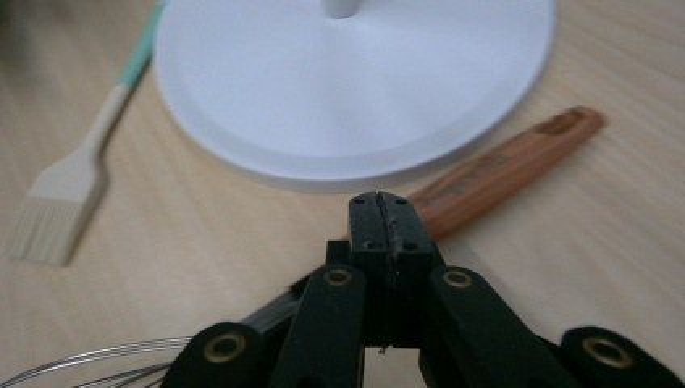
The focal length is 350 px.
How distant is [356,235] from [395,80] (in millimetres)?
107

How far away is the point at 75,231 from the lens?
0.158 meters

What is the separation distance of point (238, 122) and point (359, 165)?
6.3cm

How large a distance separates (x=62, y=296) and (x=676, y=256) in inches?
9.73

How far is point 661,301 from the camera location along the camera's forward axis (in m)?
0.124

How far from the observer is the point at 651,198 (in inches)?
5.46

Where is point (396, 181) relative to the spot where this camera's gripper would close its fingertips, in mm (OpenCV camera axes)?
(15, -12, 40)

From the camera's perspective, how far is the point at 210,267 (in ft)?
0.487

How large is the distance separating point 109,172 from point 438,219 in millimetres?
160

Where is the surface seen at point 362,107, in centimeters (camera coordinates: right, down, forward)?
(0.9, -3.9, 16.0)

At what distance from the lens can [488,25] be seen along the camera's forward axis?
0.170 meters

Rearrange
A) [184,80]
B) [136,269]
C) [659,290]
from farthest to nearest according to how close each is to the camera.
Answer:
[184,80] > [136,269] > [659,290]

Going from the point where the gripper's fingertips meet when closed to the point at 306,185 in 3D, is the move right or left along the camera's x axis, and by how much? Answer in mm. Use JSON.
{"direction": "left", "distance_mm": 24}

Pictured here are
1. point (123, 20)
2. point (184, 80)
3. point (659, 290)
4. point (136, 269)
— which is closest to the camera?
point (659, 290)

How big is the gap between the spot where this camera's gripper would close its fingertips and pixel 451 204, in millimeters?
39

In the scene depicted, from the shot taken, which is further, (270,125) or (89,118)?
(89,118)

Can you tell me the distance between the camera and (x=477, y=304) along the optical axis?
6.2cm

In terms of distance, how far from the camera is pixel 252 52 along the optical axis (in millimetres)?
182

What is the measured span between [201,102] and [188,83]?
0.052 ft

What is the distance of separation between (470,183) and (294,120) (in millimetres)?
82

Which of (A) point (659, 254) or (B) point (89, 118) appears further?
(B) point (89, 118)

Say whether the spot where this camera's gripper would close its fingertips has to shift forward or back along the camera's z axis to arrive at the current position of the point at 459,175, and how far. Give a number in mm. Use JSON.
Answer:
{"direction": "forward", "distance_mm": 26}

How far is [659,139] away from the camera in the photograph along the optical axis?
0.148 meters

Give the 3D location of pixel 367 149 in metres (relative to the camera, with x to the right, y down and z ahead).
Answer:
(0.011, -0.019, 0.151)

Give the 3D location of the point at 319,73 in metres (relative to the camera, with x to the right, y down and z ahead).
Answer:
(-0.011, -0.059, 0.171)

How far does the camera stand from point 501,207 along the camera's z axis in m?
0.145

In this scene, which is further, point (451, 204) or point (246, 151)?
point (246, 151)
